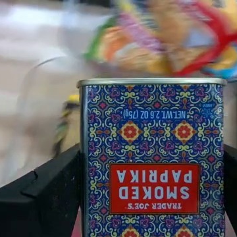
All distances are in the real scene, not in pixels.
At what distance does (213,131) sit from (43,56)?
33.0 centimetres

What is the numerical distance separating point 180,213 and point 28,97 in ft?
1.00

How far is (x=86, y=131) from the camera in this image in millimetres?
91

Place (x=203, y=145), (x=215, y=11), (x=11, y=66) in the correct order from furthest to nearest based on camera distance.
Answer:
(x=11, y=66)
(x=215, y=11)
(x=203, y=145)

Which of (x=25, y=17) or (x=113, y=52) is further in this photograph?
(x=25, y=17)

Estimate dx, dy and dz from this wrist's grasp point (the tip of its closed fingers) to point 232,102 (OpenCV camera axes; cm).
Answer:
(16.1, -4.3, 21.5)

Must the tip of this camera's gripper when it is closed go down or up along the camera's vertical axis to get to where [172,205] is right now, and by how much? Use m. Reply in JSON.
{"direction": "down", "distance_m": 0.018}

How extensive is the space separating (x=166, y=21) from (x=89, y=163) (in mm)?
213

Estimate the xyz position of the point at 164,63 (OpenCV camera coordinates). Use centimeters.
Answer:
(5.7, -6.8, 26.2)

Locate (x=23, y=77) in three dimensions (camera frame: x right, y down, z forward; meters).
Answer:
(-0.147, -0.064, 0.345)

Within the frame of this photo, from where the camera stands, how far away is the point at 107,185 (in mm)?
90

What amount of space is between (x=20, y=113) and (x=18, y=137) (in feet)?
0.12

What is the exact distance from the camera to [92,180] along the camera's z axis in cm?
9.0

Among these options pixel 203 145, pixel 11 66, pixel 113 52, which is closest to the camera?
pixel 203 145

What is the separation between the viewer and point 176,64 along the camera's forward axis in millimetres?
253

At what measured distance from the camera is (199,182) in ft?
0.29

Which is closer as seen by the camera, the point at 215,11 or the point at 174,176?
the point at 174,176

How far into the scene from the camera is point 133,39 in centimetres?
25.3

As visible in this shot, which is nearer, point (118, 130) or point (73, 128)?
point (118, 130)

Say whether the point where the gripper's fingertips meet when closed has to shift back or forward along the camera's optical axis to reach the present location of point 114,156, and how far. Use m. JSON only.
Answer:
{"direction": "back", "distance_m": 0.019}

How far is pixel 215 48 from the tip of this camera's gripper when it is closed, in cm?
18.4

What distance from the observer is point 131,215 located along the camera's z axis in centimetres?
8.9

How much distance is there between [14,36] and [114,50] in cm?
21.0

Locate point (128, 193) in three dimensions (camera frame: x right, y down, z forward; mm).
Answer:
(4, 31, 89)

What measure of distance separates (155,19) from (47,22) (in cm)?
21.1

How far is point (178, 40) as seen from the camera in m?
0.24

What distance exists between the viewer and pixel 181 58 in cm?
24.8
